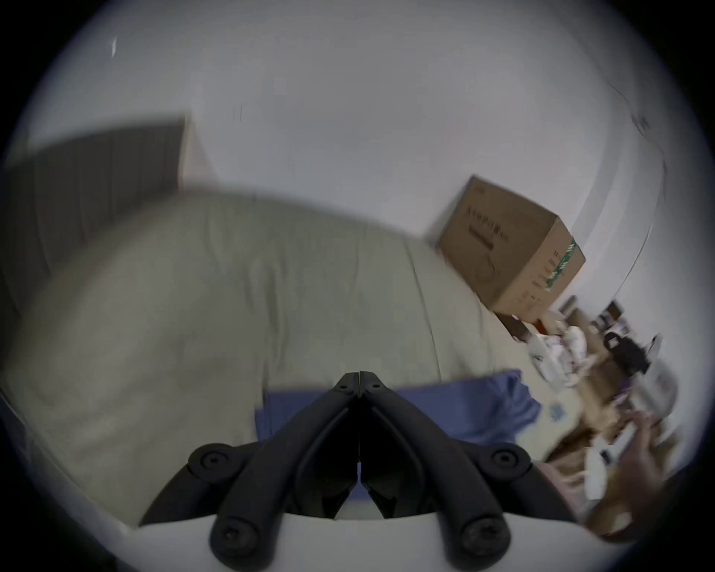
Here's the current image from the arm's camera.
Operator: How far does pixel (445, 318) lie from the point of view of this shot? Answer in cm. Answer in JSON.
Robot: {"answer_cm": 58.5}
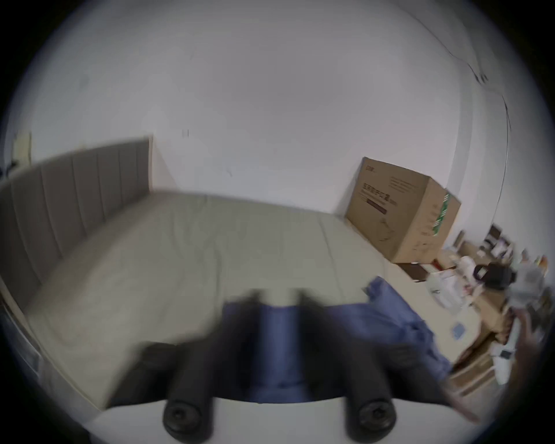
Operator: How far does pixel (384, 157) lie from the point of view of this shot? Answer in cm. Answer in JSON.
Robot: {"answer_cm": 106.4}
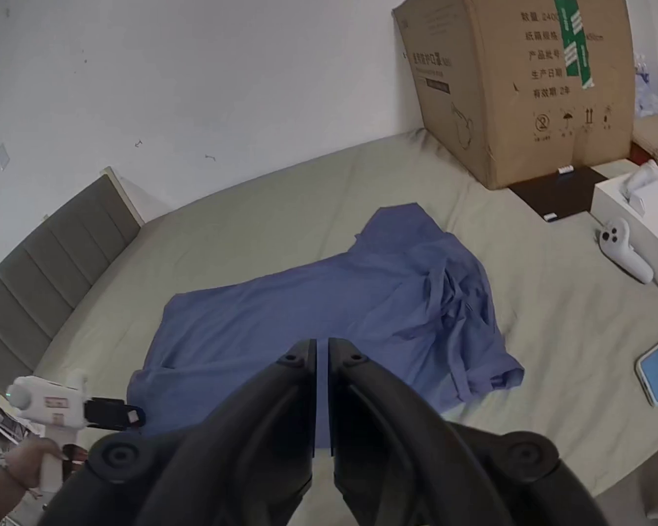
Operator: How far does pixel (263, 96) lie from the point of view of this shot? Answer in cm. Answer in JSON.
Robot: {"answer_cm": 95.5}
